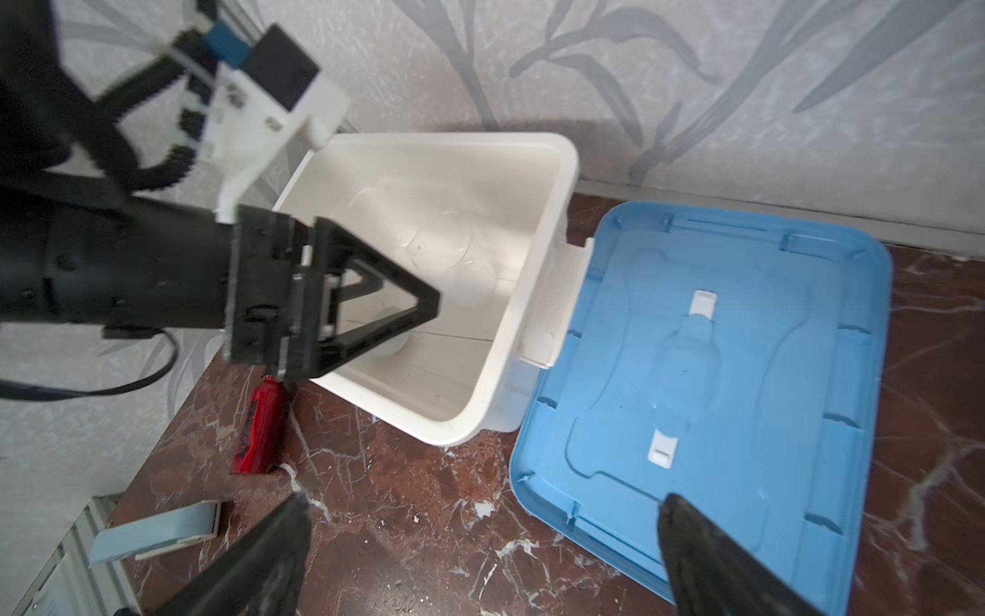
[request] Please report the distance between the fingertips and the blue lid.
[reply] 30.4 cm
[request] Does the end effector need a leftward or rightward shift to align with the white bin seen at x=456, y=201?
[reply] left
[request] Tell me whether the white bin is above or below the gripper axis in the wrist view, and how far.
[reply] 1.7 cm up
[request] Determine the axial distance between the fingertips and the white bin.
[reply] 32.3 cm
